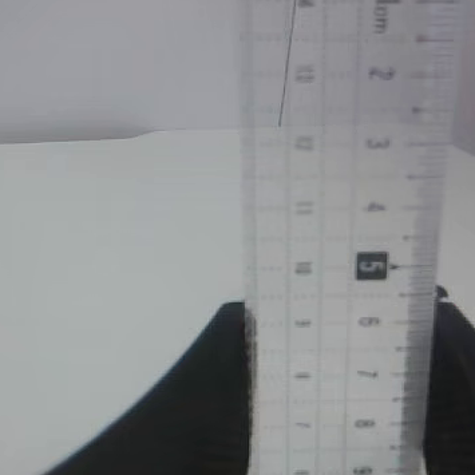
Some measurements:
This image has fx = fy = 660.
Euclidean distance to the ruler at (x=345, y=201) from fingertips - 3.3 cm
